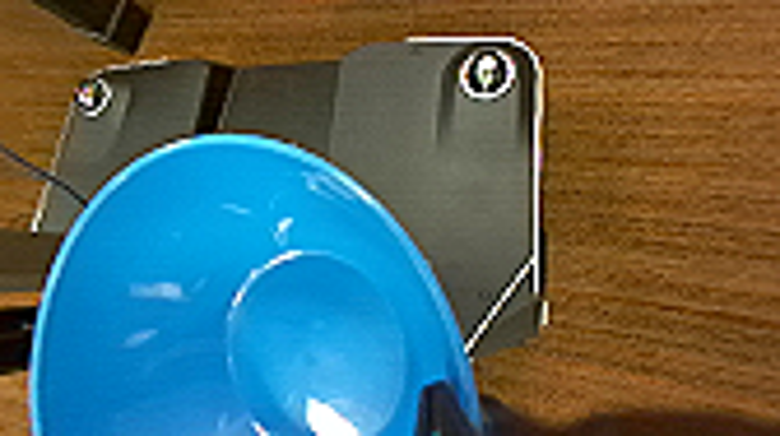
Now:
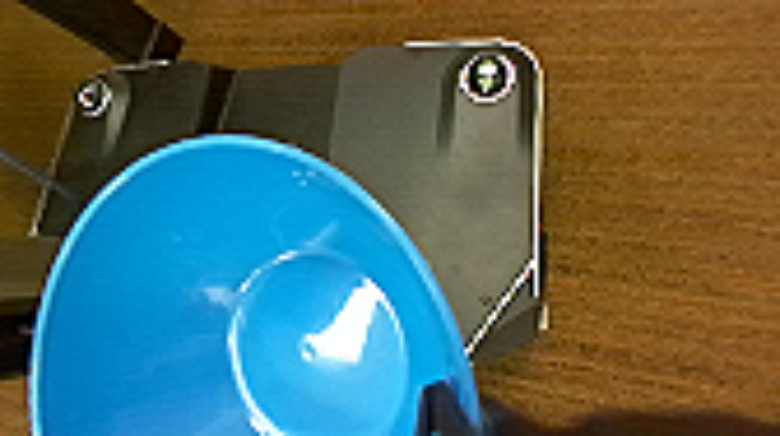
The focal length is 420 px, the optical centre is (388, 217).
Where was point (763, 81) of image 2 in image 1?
[764, 76]
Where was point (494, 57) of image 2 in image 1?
[494, 53]
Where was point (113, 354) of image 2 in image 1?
[114, 350]
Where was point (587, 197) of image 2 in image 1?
[587, 193]
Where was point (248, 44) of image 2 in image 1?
[247, 42]
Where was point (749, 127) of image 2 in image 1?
[750, 123]
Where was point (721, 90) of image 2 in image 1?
[722, 86]
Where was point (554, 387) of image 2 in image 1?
[555, 383]
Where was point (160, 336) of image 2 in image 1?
[160, 332]
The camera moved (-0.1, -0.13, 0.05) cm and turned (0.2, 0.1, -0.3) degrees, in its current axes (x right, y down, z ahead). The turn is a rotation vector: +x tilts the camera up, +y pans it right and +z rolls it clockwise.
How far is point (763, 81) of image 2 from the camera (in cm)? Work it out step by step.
Same point in image 1: (764, 76)
Lens distortion: small
Corrected for the turn = (764, 76) rotated by (-0.2, -0.1, 0.3) degrees = (763, 80)
Shift in y = 80 - 81 = -1 px, too small to triangulate
Depth by eye ≈ 61.2 cm
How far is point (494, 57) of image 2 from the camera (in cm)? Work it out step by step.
Same point in image 1: (494, 53)
Lens distortion: small
Corrected for the turn = (494, 53) rotated by (-0.2, -0.1, 0.3) degrees = (494, 55)
Shift in y = 55 - 57 = -2 px, too small to triangulate
Depth by eye ≈ 45.0 cm
